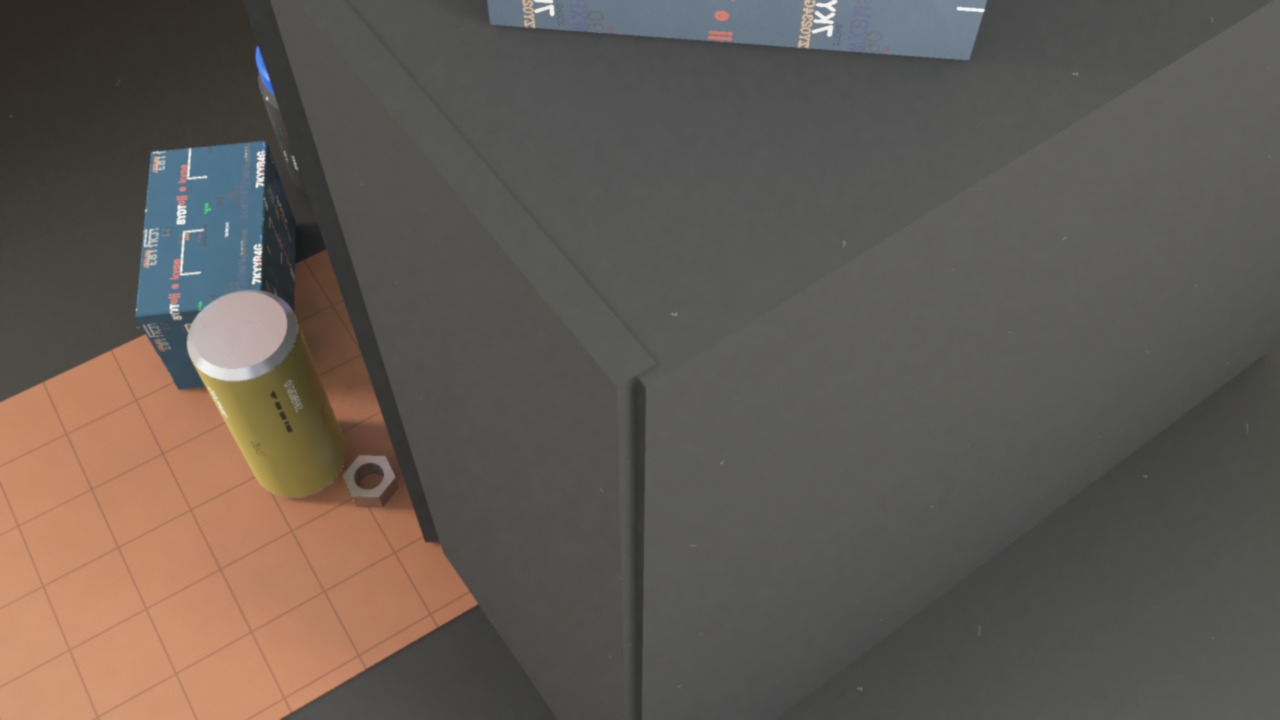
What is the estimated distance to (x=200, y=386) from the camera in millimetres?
755

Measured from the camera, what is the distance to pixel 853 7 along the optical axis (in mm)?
321

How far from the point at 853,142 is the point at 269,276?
484mm

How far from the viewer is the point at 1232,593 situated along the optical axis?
0.691 metres

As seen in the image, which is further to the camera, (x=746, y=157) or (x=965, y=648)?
(x=965, y=648)

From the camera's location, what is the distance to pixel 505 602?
0.595m

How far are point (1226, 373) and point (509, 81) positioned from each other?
0.559m

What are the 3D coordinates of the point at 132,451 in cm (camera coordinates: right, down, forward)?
(-29.2, 5.3, 73.4)

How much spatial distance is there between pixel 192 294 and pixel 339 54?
40.2 centimetres

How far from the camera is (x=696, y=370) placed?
0.289 meters

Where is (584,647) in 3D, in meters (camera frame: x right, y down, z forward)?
(-0.021, 0.108, 0.479)

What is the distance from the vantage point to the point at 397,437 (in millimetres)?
600

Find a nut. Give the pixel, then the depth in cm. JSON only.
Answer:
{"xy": [364, 470], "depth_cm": 72.0}

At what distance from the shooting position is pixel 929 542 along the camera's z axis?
1.880 feet

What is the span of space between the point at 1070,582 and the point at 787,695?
181 mm

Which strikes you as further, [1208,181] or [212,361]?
[212,361]

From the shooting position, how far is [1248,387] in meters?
0.760
